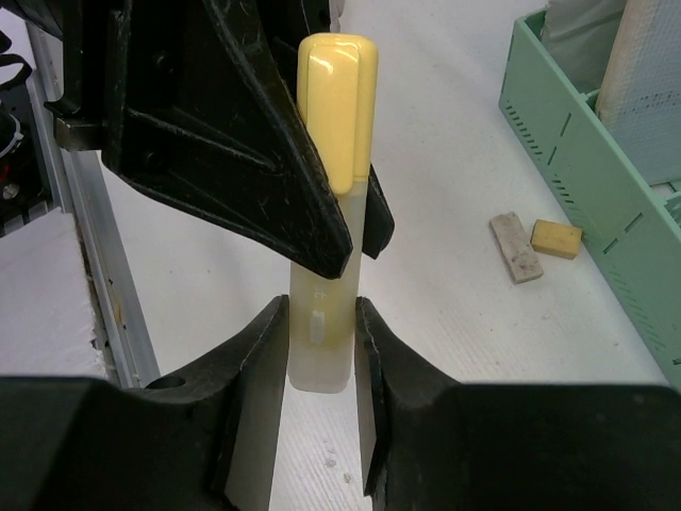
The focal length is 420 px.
Need the closer of the point at (x=106, y=65) and the point at (x=148, y=327) to the camera. the point at (x=106, y=65)
depth from camera for the point at (x=402, y=488)
Answer in inches. 2.5 in
Looking at this photo, would you say the point at (x=385, y=456) is nearer to the camera than the point at (x=321, y=314)? (yes/no) yes
Pick the farther one: the point at (x=578, y=266) or the point at (x=108, y=66). the point at (x=578, y=266)
From the point at (x=321, y=314), how far is the point at (x=402, y=488), in inches? 3.3 in
